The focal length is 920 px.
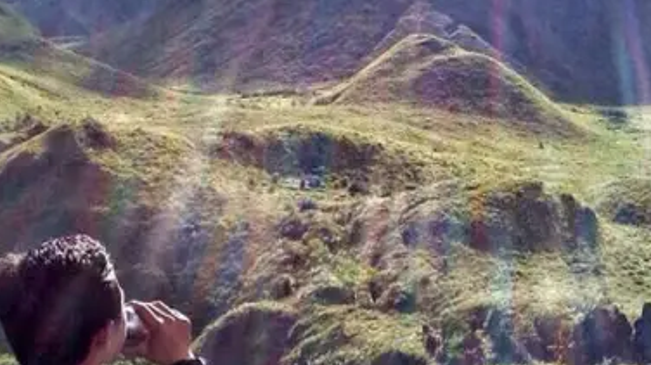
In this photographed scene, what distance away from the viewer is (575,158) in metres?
59.4

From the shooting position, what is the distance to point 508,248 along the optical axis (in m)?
27.6

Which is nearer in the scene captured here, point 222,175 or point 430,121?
point 222,175

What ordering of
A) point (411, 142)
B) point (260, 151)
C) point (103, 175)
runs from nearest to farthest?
point (103, 175) → point (260, 151) → point (411, 142)

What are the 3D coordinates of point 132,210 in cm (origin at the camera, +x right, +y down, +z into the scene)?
(-660, 94, 3147)

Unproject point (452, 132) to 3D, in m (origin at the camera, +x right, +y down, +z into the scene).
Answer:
(8.55, -3.38, 61.54)

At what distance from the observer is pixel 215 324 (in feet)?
82.9

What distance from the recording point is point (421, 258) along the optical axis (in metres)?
26.5

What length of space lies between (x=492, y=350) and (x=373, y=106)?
49.9 m

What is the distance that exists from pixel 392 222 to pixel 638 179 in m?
17.6

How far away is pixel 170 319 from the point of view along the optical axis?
4.47 m

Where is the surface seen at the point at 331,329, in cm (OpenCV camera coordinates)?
(16, 373, 2349)

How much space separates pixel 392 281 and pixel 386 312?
1633 millimetres

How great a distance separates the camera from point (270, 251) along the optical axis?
28495mm

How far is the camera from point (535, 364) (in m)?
20.8

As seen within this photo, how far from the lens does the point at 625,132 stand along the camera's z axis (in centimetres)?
7352

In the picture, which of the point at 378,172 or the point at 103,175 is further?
the point at 378,172

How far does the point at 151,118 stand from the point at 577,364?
130 ft

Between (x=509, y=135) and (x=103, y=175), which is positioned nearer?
(x=103, y=175)

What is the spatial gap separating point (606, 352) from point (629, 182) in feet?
72.5

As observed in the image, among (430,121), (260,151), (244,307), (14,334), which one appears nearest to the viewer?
(14,334)

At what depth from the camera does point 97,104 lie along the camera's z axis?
68390 millimetres

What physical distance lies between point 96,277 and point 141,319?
2.24ft
